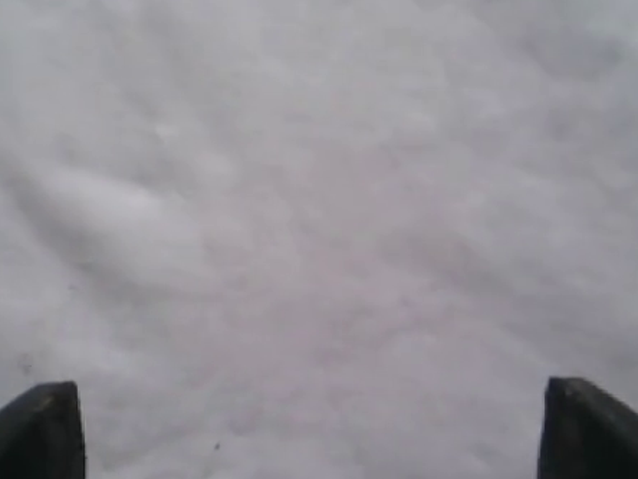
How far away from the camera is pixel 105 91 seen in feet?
0.507

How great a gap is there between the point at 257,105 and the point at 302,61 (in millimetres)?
14

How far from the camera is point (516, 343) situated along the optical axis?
158mm

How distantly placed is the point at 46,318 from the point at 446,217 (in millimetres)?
92

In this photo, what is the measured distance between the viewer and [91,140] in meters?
0.155

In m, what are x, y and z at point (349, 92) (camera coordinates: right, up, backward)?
(0.007, 0.032, -0.154)

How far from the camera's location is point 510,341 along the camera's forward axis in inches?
6.21

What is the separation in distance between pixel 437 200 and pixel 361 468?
63 millimetres

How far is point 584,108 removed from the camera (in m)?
0.153

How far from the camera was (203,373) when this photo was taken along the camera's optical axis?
16.0cm

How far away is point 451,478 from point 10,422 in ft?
0.328

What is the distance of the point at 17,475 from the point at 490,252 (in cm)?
10.4

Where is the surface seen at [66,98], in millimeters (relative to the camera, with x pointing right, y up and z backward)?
(-55, 31, -155)

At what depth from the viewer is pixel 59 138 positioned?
0.509 feet

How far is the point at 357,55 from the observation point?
0.153 meters

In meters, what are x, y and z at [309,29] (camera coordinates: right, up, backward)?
(-0.002, 0.045, -0.152)

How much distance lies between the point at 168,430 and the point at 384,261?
62 millimetres

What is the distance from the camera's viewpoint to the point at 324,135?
155 millimetres
